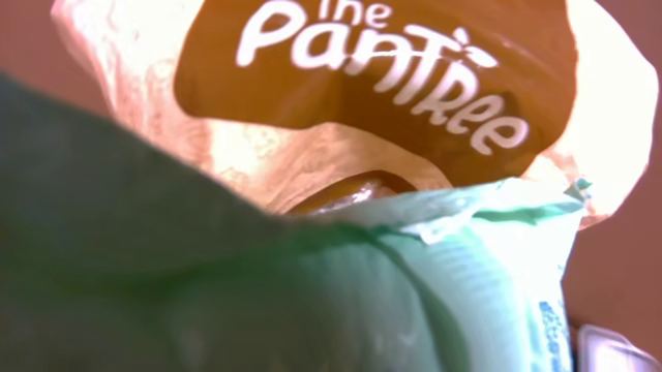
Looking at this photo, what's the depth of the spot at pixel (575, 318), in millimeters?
636 mm
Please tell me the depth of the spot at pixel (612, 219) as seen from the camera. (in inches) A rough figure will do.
19 in
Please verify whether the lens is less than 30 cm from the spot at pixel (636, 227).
No
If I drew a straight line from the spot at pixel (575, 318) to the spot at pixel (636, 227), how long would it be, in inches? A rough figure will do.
10 in
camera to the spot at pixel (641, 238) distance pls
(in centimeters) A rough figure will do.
47 cm
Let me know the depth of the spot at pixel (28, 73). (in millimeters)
321 mm
